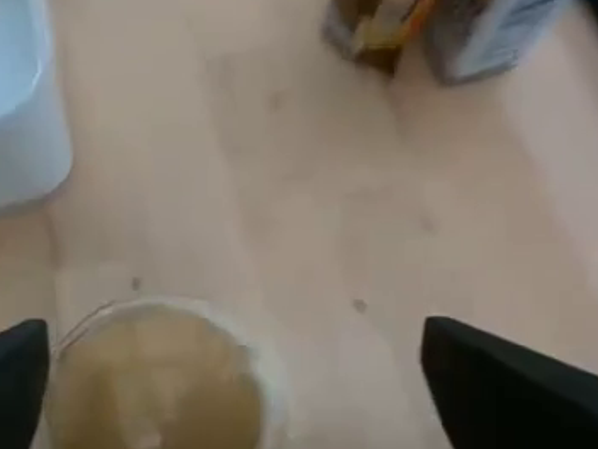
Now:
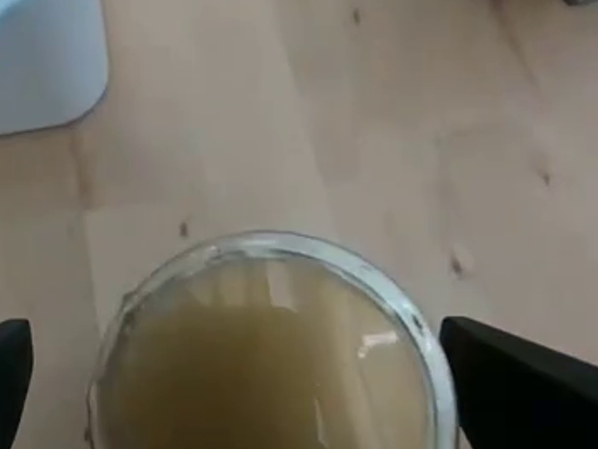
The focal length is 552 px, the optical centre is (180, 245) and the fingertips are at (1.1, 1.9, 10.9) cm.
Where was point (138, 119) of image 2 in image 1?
[97, 191]
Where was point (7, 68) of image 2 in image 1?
out of view
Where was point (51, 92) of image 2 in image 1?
[25, 178]
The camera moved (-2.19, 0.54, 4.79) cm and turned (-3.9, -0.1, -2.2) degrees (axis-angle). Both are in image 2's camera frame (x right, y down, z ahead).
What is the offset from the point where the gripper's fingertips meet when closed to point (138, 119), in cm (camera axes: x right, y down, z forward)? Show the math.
Same point in image 1: (97, 191)
Lens distortion: small
Without the rotation = (97, 191) rotated by (3.9, 0.1, 2.2) degrees = (100, 150)
Shift in x = 100 - 138 = -38 px
Pixels from centre = 100 - 180 = -80 px
Depth = (focal length * move right - pixels from centre * move ahead) / shift = (552 * (-2.19) - (-80) * 4.79) / (-38) = (-1208.88 - (-383.2)) / (-38) = -825.68 / (-38) = 21.7 cm
Right of the camera = (x - centre x) * depth / focal length = (138 - 180) * 21.7 / 552 = -1.7 cm
Down from the camera = (y - centre y) * depth / focal length = (119 - 245) * 21.7 / 552 = -5.0 cm
Offset = (right, down, depth) - fingertips = (-1.7, -5.0, 21.7) - (1.1, 1.9, 10.9) = (-2.8, -6.9, 10.8) cm
Between the fingers? no
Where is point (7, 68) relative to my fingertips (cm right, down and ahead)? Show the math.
Same point in image 1: out of view, so can't triangulate
Depth ≈ 17.5 cm
Right of the camera = (x - centre x) * depth / focal length = (7 - 180) * 17.5 / 552 = -5.5 cm
Down from the camera = (y - centre y) * depth / focal length = (68 - 245) * 17.5 / 552 = -5.6 cm
Offset = (right, down, depth) - fingertips = (-5.5, -5.6, 17.5) - (1.1, 1.9, 10.9) = (-6.6, -7.5, 6.6) cm
Between the fingers? no
